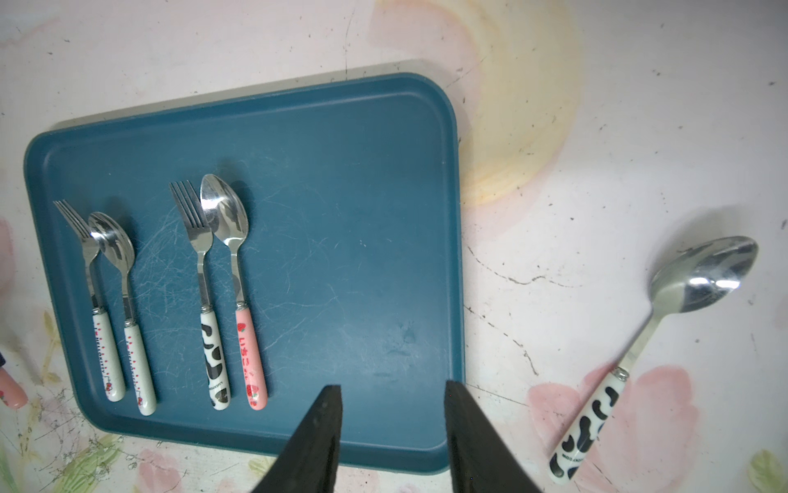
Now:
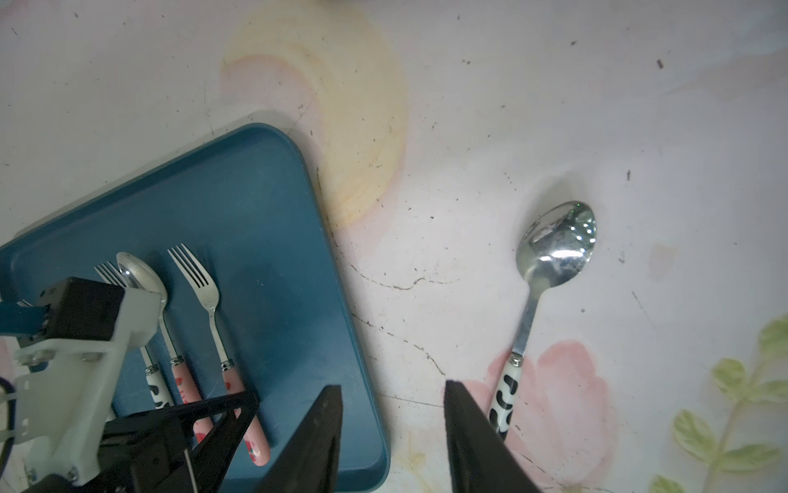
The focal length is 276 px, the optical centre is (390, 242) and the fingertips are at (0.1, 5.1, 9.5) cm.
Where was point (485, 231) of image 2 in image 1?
[623, 244]
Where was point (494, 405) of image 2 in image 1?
[586, 413]
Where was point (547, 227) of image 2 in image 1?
[702, 255]
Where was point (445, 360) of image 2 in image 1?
[542, 360]
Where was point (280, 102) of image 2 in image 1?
[436, 59]
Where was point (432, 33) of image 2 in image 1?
[629, 34]
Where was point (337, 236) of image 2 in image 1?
[462, 215]
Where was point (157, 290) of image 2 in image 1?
[239, 225]
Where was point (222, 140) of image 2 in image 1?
[365, 82]
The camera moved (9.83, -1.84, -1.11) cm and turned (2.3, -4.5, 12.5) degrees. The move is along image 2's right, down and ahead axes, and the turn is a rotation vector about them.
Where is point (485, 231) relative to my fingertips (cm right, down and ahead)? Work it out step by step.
In image 1: (623, 244)
Lens distortion: small
Corrected for the turn = (623, 244) rotated by (-2.3, 4.5, -12.5) degrees = (658, 199)
Disparity in x = 658 - 485 = 173 px
Pixels from centre = 658 - 390 = 268 px
Depth = (focal length * move right - pixels from centre * move ahead) / disparity = (276 * 9.83 - 268 * (-1.11)) / 173 = (2713.08 - (-297.48)) / 173 = 3010.56 / 173 = 17.4 cm
Right of the camera = (x - centre x) * depth / focal length = (485 - 390) * 17.4 / 276 = 6.0 cm
Down from the camera = (y - centre y) * depth / focal length = (231 - 242) * 17.4 / 276 = -0.7 cm
From the fingertips = (right, down, depth) - fingertips = (6.0, -0.7, 17.4) - (0.1, 5.1, 9.5) = (5.9, -5.8, 7.9) cm
Is that point where the fingertips would close? no
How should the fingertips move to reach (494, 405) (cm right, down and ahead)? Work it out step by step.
In image 1: (586, 413)
Lens distortion: small
Corrected for the turn = (586, 413) rotated by (-2.3, 4.5, -12.5) degrees = (664, 387)
Disparity in x = 664 - 494 = 170 px
Pixels from centre = 664 - 390 = 274 px
Depth = (focal length * move right - pixels from centre * move ahead) / disparity = (276 * 9.83 - 274 * (-1.11)) / 170 = (2713.08 - (-304.14)) / 170 = 3017.22 / 170 = 17.7 cm
Right of the camera: about 6.7 cm
Down from the camera: about 9.7 cm
From the fingertips = (right, down, depth) - fingertips = (6.7, 9.7, 17.7) - (0.1, 5.1, 9.5) = (6.6, 4.6, 8.2) cm
Is that point where the fingertips would close? no
